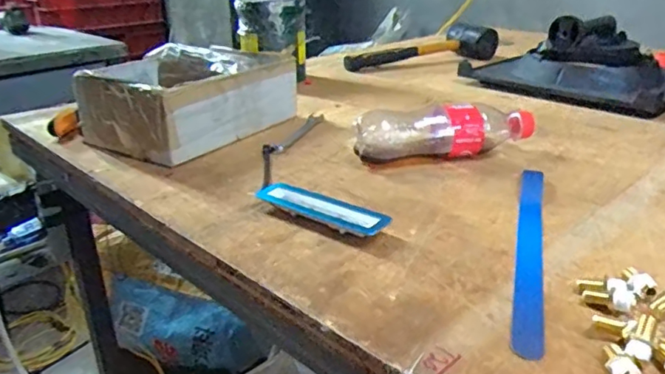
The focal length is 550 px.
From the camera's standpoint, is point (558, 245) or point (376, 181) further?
point (376, 181)

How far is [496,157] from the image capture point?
56.7 centimetres

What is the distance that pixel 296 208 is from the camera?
1.447ft

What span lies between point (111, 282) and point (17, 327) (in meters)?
0.478

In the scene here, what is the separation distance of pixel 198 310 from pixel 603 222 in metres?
0.907

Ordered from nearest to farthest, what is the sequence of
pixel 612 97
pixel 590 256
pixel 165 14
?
pixel 590 256, pixel 612 97, pixel 165 14

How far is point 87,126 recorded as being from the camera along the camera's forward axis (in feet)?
1.945

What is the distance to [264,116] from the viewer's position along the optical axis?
0.635m

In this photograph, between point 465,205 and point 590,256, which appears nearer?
point 590,256

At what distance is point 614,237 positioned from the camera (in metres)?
0.414

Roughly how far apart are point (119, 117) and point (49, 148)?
107mm

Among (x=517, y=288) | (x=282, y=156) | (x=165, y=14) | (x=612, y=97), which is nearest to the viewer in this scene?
(x=517, y=288)

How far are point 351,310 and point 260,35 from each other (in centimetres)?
56.9

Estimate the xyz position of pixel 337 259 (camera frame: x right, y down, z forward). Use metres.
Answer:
(0.003, 0.051, 0.388)

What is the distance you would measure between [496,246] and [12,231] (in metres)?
0.613

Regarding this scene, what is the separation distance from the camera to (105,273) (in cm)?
115.7

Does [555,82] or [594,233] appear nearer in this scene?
[594,233]

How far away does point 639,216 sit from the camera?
0.445 metres

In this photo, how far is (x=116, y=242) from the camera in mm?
1146

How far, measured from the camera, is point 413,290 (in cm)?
35.5

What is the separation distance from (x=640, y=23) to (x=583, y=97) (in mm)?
574

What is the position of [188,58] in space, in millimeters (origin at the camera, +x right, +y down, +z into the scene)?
(-163, -146, 619)

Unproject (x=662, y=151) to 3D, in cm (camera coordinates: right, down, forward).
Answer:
(35.4, -3.8, 58.5)
